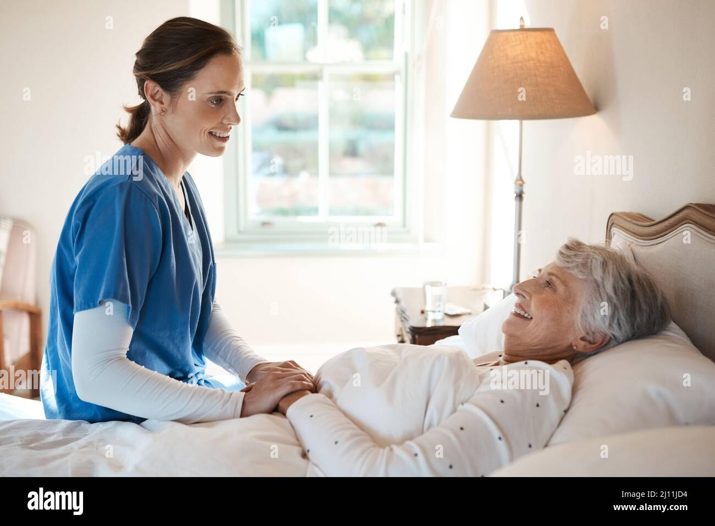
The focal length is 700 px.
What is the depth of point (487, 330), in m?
1.837
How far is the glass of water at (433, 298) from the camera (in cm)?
232.2
